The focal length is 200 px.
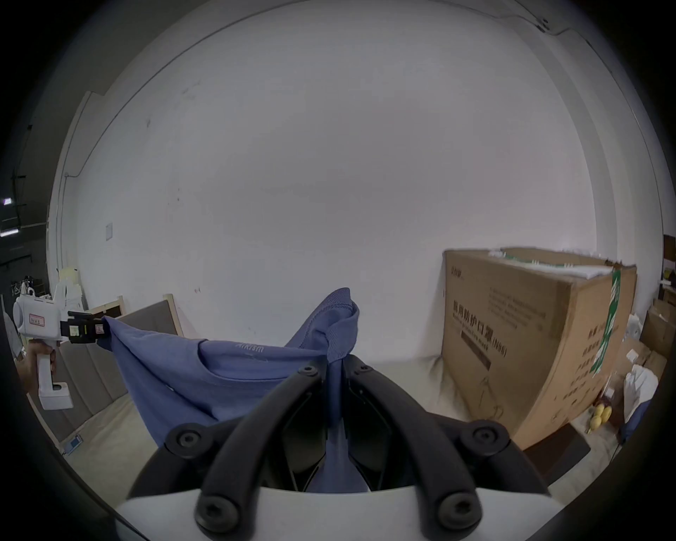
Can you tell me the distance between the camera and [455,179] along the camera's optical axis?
0.71 m

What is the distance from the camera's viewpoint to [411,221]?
76.5cm

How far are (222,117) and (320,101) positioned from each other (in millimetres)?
567

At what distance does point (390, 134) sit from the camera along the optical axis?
71.0cm

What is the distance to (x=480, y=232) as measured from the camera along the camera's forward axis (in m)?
0.73

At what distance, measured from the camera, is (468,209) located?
2.368ft

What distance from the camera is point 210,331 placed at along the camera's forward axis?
98.3 cm

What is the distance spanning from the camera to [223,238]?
34.51 inches

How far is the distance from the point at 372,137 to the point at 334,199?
1.063 ft

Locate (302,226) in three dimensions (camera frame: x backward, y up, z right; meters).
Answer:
(-0.821, 0.189, -0.150)

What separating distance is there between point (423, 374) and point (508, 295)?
0.53m

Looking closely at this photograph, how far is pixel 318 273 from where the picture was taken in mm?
845

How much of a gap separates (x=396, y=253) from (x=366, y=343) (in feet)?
1.40

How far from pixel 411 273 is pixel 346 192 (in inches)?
16.77

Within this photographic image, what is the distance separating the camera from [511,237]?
27.87 inches

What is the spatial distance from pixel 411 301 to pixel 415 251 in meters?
0.22

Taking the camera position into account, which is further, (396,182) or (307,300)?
(307,300)

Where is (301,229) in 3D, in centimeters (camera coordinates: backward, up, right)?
(-82.3, 17.7, -15.5)

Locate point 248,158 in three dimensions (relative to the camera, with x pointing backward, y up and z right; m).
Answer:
(-0.798, 0.539, -0.428)

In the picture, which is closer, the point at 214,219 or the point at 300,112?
the point at 300,112
